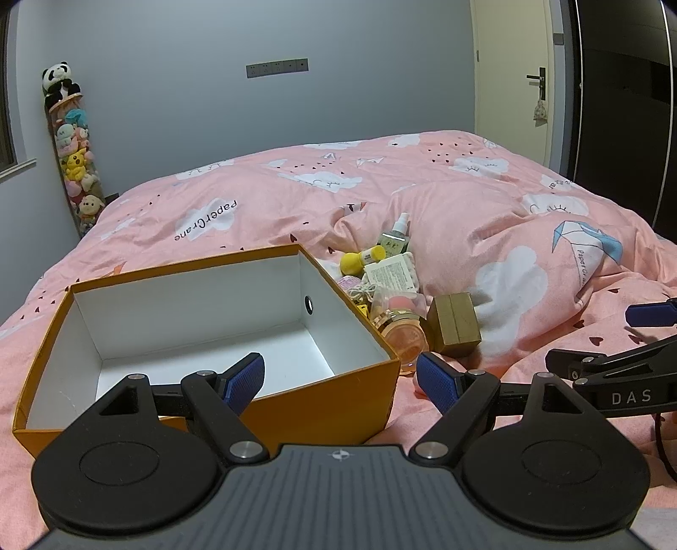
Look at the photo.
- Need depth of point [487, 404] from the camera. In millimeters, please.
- 77 millimeters
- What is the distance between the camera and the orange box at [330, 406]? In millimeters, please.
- 203 millimeters
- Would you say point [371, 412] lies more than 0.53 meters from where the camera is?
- No
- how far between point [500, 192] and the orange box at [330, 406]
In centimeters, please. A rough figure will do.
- 42 centimeters
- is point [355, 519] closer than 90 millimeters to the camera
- Yes
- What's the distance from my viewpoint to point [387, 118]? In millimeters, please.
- 2113 millimeters
